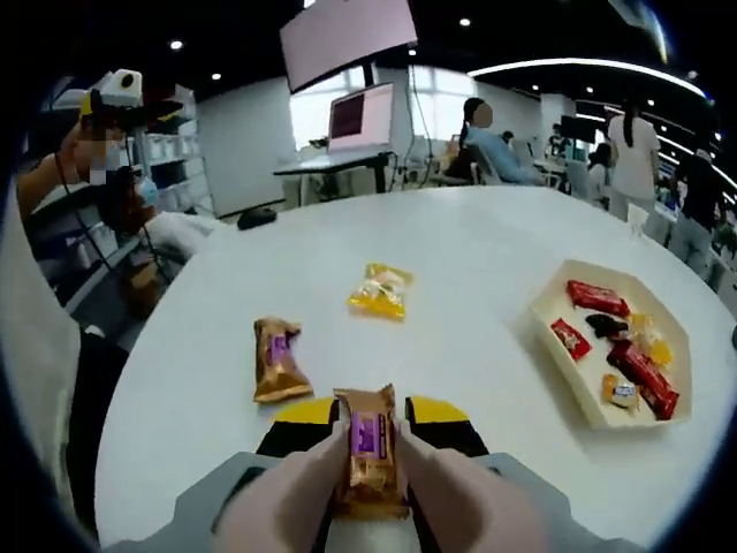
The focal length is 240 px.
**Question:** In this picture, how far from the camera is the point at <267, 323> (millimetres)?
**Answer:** Roughly 187 millimetres from the viewpoint.

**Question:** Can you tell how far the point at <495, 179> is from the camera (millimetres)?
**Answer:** It's about 1487 millimetres away.

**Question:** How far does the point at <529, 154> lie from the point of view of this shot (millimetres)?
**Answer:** Approximately 1973 millimetres.

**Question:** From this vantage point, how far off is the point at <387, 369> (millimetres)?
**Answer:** I'd estimate 166 millimetres.

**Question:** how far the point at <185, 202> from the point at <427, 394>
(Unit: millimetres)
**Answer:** Best guess: 3019 millimetres.

